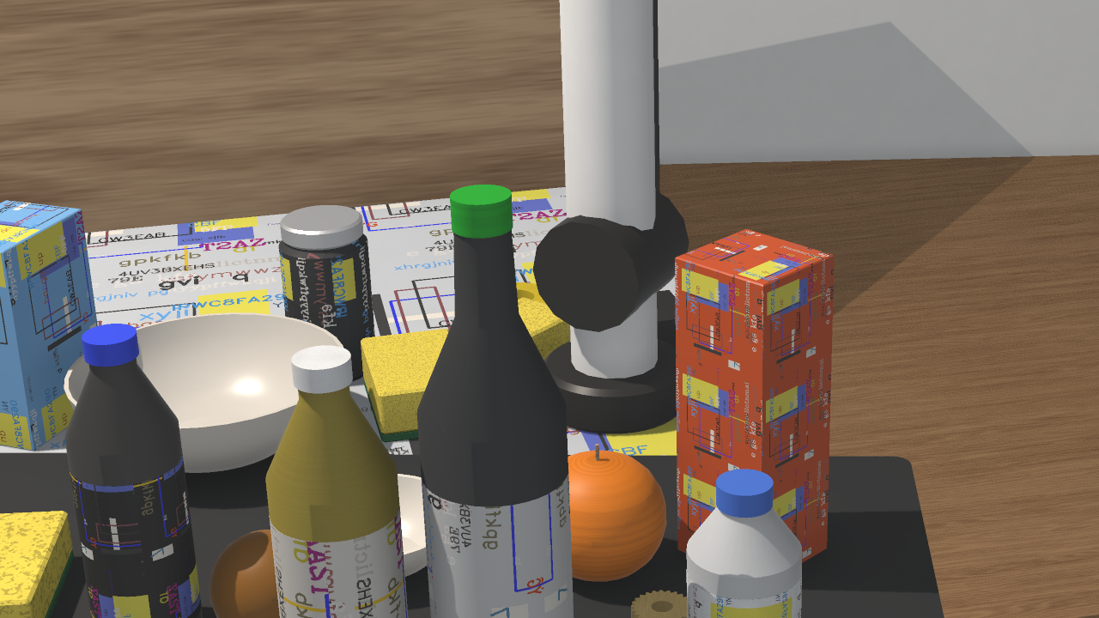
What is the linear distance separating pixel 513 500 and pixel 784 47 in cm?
383.8

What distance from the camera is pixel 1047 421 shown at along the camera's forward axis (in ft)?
11.067

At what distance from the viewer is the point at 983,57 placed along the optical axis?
4.646m

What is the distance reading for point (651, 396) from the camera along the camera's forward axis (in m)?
1.334

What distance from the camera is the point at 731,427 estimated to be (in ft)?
3.672

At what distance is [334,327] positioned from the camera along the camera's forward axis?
141.2 cm

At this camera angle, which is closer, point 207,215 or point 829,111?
point 207,215

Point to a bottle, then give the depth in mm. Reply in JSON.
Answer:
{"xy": [334, 502], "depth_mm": 945}

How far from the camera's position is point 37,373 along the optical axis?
52.83 inches

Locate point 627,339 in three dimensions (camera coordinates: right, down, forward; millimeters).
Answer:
(55, 22, 1336)

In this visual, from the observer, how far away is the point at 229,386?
1405 millimetres

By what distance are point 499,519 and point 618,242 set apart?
15.06 inches

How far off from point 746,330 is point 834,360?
8.515ft

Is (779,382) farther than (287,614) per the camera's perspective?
Yes

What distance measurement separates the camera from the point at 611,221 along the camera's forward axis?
1300 millimetres

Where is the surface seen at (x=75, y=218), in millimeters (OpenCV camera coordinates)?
(-342, -65, 1363)

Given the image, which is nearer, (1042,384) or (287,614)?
(287,614)

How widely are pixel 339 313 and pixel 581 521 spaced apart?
0.364 m
